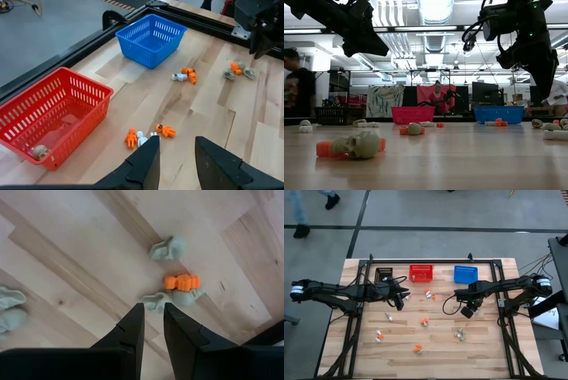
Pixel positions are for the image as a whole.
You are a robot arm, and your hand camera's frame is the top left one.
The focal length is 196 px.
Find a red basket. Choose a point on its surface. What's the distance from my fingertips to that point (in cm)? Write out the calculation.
Where the fingertips would meet: pixel (178, 144), depth ~ 11.0 cm
Red basket: pixel (2, 123), depth ~ 27.5 cm
Forward = object depth - fingertip depth = 27.5 - 11.0 = 16.5 cm
Right of the fingertips ~ -23.5 cm
Down from the fingertips ~ -0.1 cm
Total distance = sqrt(forward**2 + right**2 + down**2) = sqrt(16.5**2 + (-23.5)**2 + (-0.1)**2) = 28.7 cm
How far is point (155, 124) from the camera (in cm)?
35.3
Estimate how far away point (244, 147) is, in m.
0.342
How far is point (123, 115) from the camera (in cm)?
35.8
